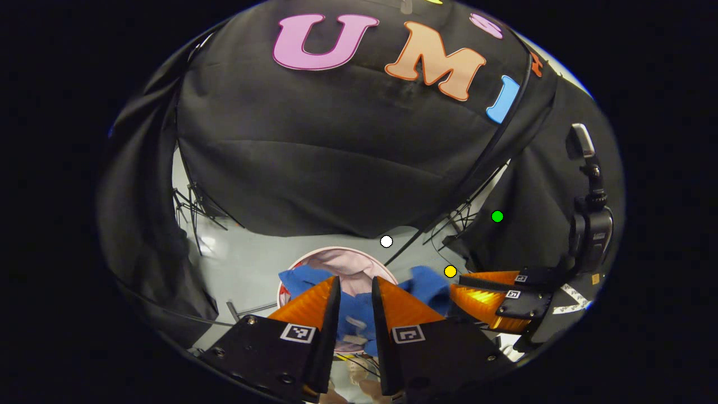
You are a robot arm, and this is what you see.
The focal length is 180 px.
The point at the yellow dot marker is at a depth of 104.0 cm.
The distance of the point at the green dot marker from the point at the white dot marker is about 69.8 cm.
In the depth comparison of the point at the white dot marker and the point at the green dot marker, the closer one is the point at the green dot marker.
